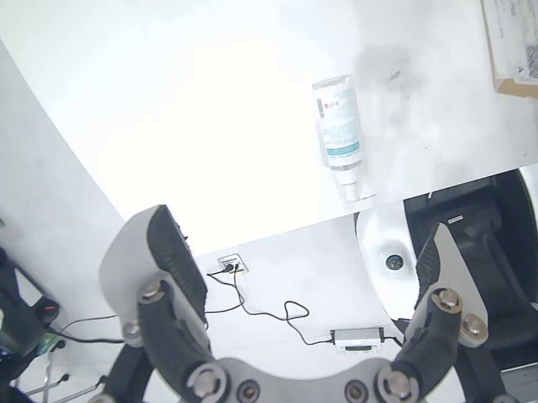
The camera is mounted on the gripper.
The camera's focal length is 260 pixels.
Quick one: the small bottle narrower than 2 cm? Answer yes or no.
No
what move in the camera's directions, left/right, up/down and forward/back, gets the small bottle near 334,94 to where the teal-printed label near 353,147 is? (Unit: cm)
right by 2.4, down by 4.5 and forward by 2.8
